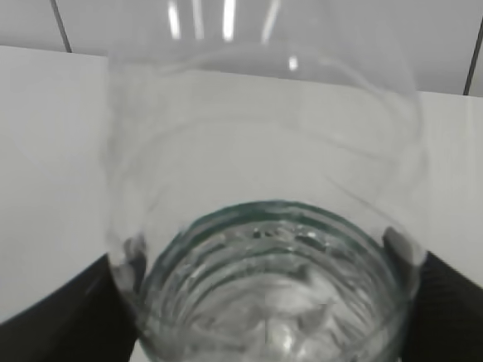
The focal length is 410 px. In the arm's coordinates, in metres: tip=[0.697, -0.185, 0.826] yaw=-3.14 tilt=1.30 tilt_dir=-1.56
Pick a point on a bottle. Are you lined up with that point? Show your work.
Bottle: pixel (265, 152)
Going straight down, the gripper lands at: (268, 356)
Offset right in the picture ~ 0.001 m
Offset up in the picture ~ 0.151 m
Picture right, in the arm's axes = (cos(yaw), sin(yaw)) = (cos(-3.14), sin(-3.14)) = (-1.000, -0.002)
Picture up, in the arm's axes = (-sin(yaw), cos(yaw)) = (0.002, -1.000)
Move = offset right * picture right + offset up * picture up = 0.001 * (-1.000, -0.002) + 0.151 * (0.002, -1.000) = (-0.001, -0.151) m
Target = tip + move = (0.697, -0.185) + (-0.001, -0.151) = (0.696, -0.336) m
Distance to move = sqrt((-0.001)**2 + (-0.151)**2) = 0.151 m
Lined up (within 0.02 m)? 0.151 >= 0.02, so no
